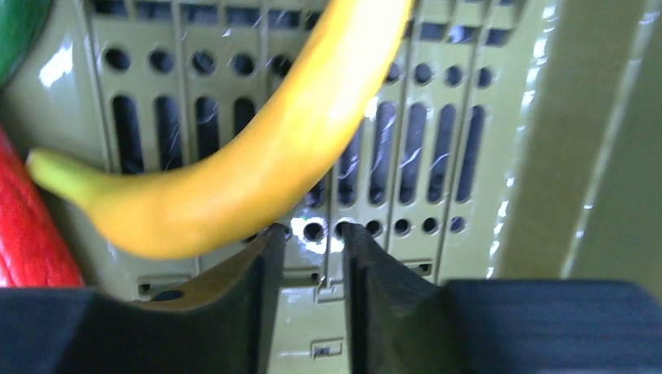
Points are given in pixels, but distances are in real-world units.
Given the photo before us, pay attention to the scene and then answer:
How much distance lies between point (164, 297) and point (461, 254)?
0.17m

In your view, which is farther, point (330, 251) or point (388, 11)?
point (330, 251)

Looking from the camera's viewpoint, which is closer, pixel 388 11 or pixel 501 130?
pixel 388 11

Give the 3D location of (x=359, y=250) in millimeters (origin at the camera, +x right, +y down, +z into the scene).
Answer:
(8, 19, 107)

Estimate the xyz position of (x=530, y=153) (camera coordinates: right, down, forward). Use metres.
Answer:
(0.103, -0.017, 0.181)

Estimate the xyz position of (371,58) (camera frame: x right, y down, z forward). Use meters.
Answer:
(0.013, -0.042, 0.116)

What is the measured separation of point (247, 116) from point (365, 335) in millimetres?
114

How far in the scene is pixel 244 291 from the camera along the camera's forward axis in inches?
3.09

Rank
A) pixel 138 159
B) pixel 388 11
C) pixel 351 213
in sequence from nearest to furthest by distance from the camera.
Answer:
pixel 388 11 → pixel 138 159 → pixel 351 213

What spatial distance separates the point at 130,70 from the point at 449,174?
152 millimetres

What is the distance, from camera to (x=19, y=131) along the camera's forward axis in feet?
0.45

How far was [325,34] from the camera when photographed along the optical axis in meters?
0.12

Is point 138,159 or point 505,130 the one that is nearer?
point 138,159

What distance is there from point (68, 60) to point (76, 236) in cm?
7.3

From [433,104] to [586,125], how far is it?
0.07 m

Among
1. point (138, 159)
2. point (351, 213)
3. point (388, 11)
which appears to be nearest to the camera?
point (388, 11)

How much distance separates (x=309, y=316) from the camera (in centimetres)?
19.3

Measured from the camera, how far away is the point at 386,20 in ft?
0.38

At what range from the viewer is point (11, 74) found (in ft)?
0.41

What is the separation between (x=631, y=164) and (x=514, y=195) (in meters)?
0.06

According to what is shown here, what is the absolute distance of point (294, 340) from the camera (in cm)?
19.6

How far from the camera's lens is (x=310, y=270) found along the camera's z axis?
0.18 meters

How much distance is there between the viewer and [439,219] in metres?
0.19
